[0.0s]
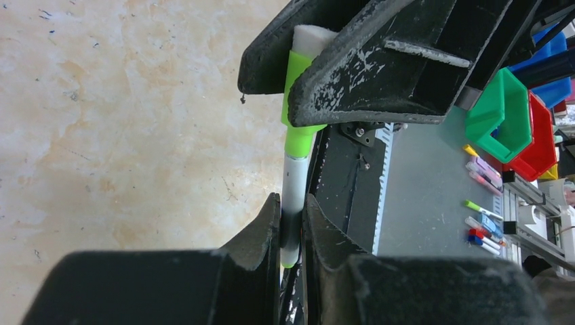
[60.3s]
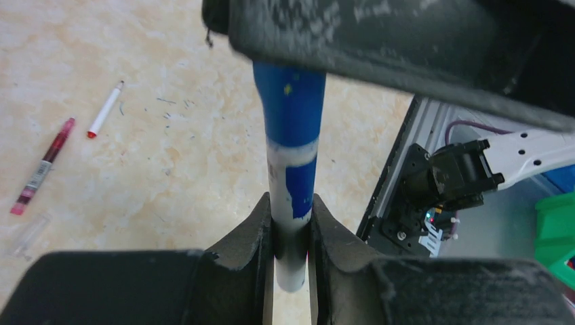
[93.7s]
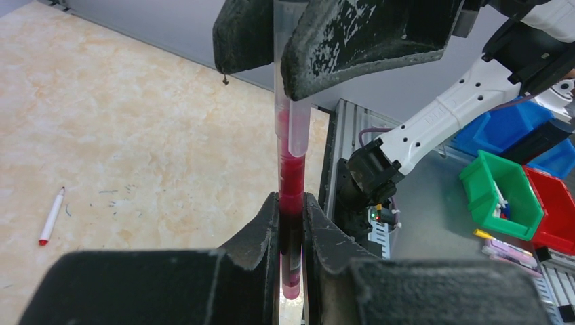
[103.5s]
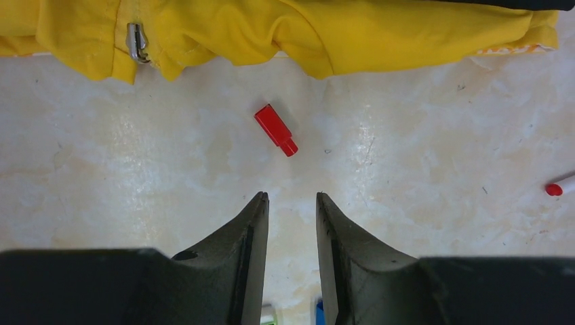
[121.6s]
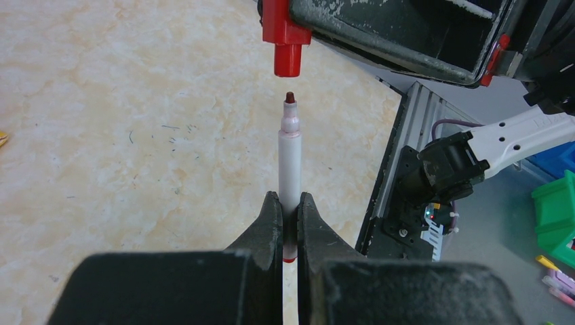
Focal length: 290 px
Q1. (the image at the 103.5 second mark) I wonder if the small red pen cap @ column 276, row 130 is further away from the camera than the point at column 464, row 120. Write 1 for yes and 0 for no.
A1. 0

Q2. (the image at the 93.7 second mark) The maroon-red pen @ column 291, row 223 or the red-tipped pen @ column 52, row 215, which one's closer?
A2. the maroon-red pen

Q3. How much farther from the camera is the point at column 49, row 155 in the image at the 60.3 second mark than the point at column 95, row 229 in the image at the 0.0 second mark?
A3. 0.058 m

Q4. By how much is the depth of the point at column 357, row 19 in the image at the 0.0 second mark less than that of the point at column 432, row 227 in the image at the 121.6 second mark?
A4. 0.438 m

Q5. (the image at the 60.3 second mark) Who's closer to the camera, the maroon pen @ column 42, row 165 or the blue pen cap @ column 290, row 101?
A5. the blue pen cap

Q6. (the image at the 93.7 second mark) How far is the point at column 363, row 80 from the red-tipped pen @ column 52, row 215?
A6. roughly 0.662 m

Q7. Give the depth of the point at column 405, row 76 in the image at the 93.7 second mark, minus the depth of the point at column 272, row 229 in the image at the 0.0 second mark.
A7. 0.598 m

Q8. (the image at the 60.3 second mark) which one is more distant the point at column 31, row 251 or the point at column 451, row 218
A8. the point at column 451, row 218

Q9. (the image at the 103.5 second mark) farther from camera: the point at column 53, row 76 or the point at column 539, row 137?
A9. the point at column 539, row 137

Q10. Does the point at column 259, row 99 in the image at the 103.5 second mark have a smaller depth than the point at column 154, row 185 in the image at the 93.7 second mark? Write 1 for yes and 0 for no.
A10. 1

